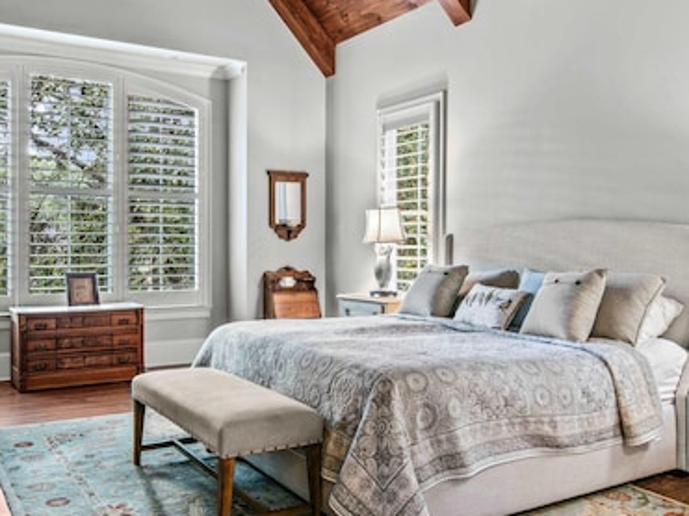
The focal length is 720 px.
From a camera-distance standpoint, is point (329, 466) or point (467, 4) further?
point (467, 4)

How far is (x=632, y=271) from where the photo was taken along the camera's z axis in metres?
4.03

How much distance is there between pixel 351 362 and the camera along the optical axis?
9.87ft

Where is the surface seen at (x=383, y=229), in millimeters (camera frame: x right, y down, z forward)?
(311, -232, 5754)

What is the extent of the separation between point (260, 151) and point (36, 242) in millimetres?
2167

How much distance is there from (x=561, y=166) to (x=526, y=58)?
2.73 ft

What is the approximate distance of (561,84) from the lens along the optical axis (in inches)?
185

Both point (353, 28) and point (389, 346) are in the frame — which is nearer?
point (389, 346)

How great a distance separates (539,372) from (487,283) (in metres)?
1.44

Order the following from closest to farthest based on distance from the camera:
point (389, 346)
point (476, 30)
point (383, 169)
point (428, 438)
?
point (428, 438) < point (389, 346) < point (476, 30) < point (383, 169)

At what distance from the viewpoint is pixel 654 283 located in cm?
371

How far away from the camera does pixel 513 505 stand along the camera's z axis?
3.00m

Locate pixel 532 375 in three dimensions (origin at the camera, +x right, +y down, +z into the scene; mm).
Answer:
(793, 497, 3067)

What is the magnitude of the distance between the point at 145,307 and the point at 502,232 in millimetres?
3474

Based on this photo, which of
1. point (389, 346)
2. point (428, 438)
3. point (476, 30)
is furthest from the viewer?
point (476, 30)

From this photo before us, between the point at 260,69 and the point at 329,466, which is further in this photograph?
the point at 260,69

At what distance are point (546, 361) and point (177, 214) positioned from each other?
4.57 m

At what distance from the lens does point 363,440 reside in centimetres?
266

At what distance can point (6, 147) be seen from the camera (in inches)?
239

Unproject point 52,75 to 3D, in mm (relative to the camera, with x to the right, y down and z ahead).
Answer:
(-2555, -1604, 6238)

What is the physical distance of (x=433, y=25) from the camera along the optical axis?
5791 millimetres

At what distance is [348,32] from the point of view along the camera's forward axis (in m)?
6.78

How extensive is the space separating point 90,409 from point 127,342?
1.09 meters
